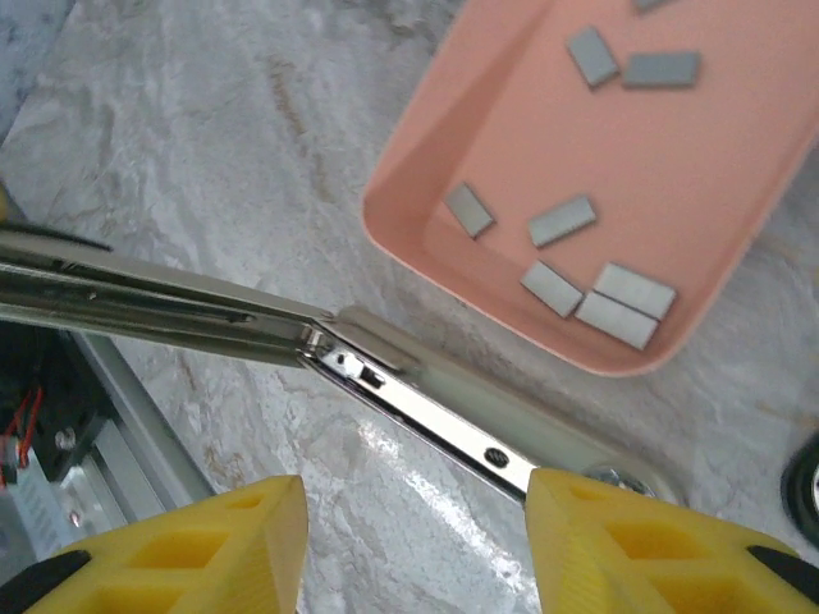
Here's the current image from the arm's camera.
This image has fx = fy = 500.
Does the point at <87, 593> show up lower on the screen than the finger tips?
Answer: yes
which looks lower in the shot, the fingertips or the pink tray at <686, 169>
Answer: the fingertips
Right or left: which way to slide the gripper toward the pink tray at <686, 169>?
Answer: right
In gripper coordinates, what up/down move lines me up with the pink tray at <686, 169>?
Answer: 4.0 centimeters up
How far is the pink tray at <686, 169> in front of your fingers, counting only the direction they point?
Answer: 12.0 centimeters
